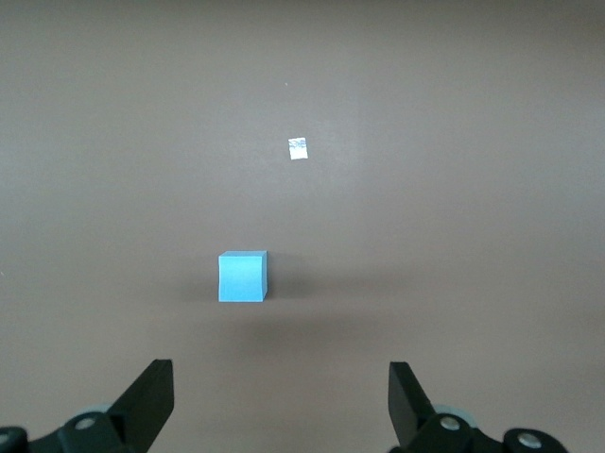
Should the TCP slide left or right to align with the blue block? left
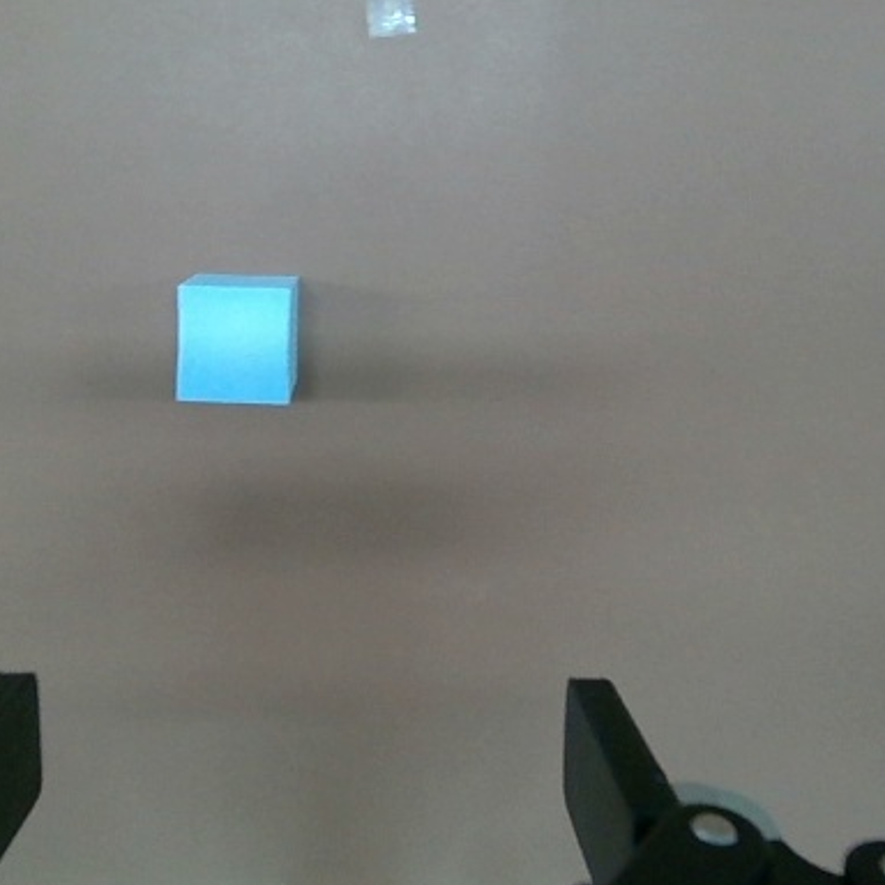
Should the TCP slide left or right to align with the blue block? left
